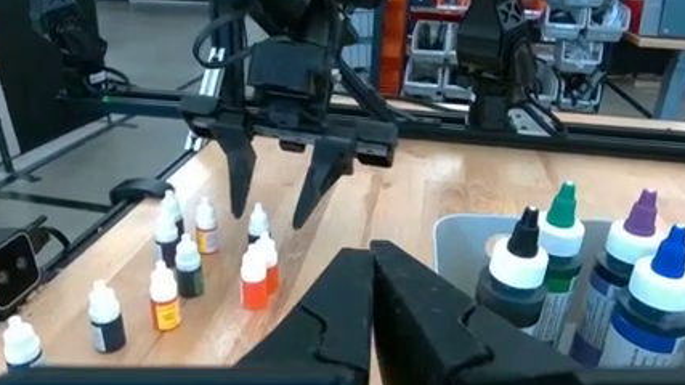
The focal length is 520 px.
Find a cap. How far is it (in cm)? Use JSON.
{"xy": [639, 225], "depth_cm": 27.6}
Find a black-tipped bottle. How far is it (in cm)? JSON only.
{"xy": [510, 287], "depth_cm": 26.6}
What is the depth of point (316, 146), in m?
0.410
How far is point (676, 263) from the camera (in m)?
0.243
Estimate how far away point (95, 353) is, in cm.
32.7
